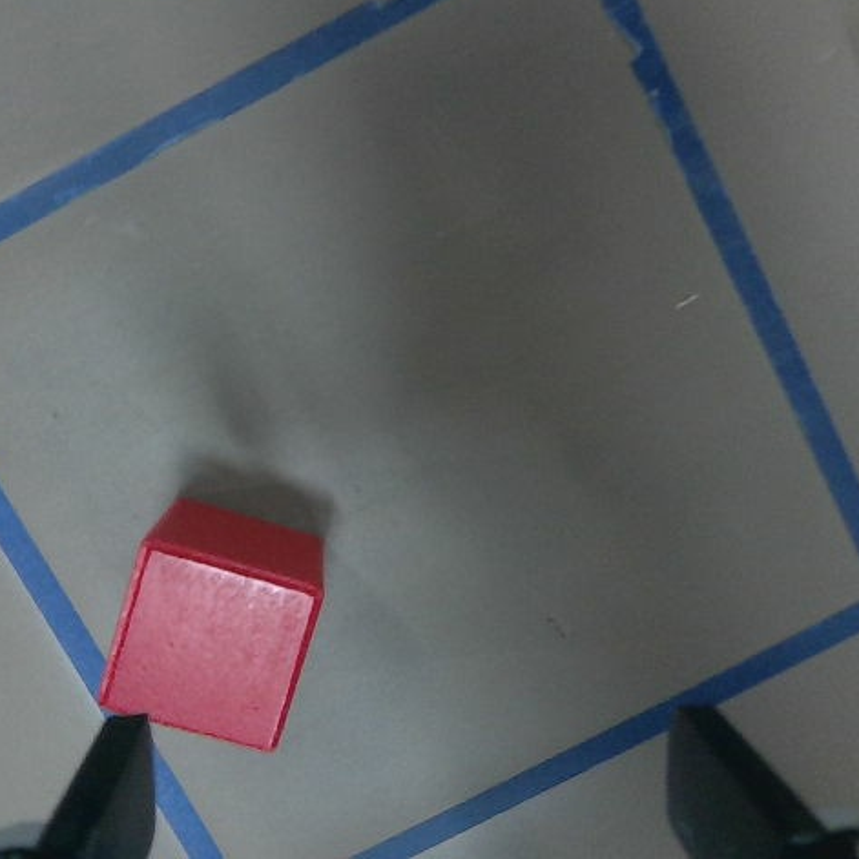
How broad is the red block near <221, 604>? Roughly 49 millimeters
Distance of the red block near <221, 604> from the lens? Roughly 220 millimeters
